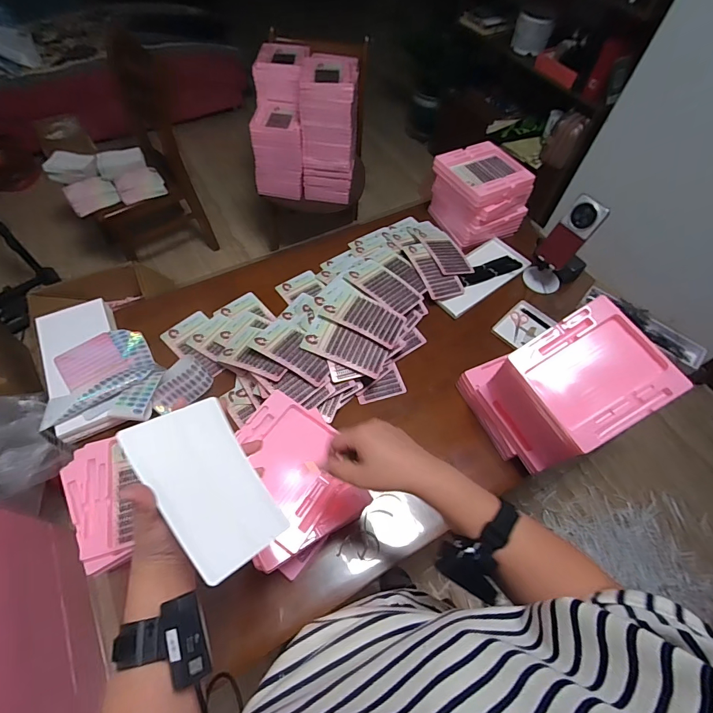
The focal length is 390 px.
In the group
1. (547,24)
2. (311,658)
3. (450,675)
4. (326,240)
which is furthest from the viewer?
(547,24)

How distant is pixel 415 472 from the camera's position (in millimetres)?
425

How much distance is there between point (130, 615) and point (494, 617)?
33.9cm

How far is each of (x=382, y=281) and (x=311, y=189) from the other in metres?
0.971

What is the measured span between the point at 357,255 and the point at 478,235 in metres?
0.351

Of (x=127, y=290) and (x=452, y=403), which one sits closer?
(x=452, y=403)

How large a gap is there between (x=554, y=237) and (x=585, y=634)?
92.4 centimetres

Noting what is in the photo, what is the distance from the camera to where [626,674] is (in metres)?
0.242

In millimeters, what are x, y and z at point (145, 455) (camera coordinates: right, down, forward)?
(-208, 97, 386)

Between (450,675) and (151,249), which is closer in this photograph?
(450,675)

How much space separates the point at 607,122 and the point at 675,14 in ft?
1.339

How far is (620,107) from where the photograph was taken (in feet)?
5.595

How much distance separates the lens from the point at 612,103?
171.7 centimetres

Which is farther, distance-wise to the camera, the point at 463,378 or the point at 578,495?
the point at 578,495

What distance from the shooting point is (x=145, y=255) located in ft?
6.833

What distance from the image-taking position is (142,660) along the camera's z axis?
0.352 metres

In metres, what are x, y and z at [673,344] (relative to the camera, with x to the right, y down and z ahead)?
(0.765, -0.030, 0.941)

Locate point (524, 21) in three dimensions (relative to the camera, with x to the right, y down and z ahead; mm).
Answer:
(834, -1657, 1935)

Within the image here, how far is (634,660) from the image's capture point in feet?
0.793

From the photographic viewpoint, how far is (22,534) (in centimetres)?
106.8

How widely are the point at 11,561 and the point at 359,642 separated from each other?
107.4 centimetres

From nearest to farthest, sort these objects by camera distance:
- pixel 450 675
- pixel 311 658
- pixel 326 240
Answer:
pixel 450 675 → pixel 311 658 → pixel 326 240

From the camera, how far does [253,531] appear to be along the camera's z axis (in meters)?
0.388
